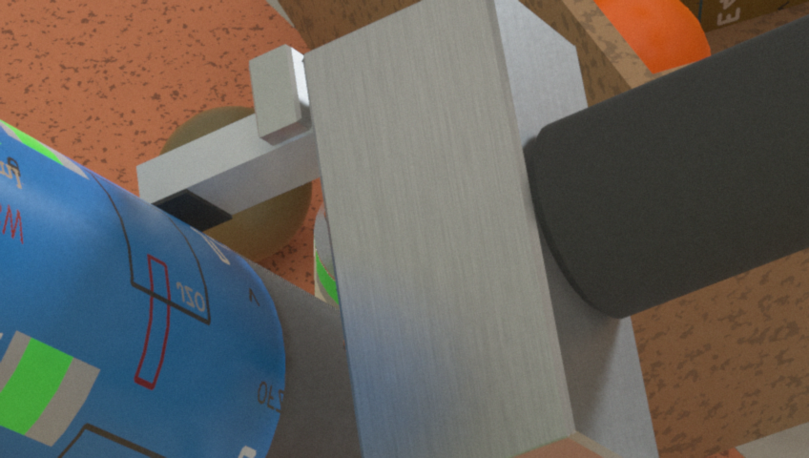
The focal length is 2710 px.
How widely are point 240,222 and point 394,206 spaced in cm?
32.4

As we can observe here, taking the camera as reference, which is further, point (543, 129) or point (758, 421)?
point (758, 421)

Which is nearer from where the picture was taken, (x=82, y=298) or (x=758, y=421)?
(x=82, y=298)

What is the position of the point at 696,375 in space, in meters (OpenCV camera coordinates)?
(0.095, 0.047, 0.877)

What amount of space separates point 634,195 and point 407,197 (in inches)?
2.28

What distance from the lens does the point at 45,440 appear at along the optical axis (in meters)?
0.589

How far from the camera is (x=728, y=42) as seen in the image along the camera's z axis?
3.492 ft

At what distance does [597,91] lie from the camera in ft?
2.650

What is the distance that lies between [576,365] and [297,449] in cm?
9.2

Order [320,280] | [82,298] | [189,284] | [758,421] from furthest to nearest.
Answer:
[758,421] > [320,280] > [189,284] > [82,298]

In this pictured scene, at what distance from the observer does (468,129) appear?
0.616 metres

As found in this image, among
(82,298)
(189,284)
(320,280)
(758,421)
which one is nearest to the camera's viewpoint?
(82,298)

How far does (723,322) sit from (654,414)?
0.040 metres

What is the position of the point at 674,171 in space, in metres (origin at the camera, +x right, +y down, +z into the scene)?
(0.058, -0.012, 0.584)

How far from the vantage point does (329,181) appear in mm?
632

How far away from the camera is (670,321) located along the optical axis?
85.2cm

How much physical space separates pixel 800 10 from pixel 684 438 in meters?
0.250

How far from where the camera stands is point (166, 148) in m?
0.953

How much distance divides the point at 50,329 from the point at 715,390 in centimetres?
35.8

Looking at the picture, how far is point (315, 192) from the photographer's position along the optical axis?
100.4 centimetres

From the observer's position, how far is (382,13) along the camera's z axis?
0.971 m

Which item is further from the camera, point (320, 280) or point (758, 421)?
point (758, 421)

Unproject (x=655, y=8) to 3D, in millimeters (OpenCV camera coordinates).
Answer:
(91, -80, 979)
